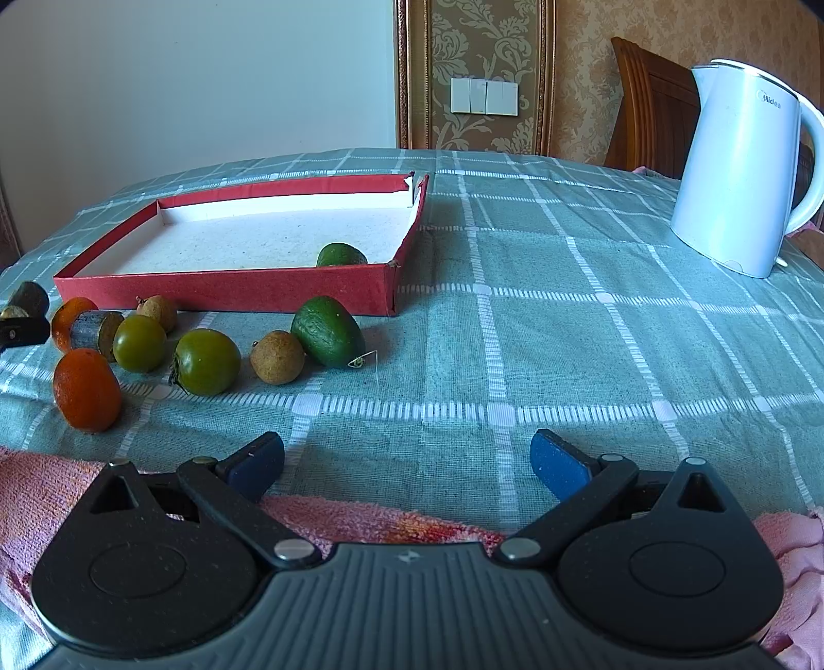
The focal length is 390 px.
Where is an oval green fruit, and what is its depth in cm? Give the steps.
Pixel: (324, 329)
Edges: (304, 350), (351, 316)
Apparent size = √((351 - 304)² + (350 - 316)²) = 58 px
Physical size ≈ 2.9 cm
Depth = focal length × physical size / apparent size = 390 × 2.9 / 58 = 19.5 cm
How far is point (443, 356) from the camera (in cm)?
20.2
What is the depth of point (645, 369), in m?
0.190
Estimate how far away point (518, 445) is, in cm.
15.7
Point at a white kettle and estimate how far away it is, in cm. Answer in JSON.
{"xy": [722, 207], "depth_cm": 28.7}
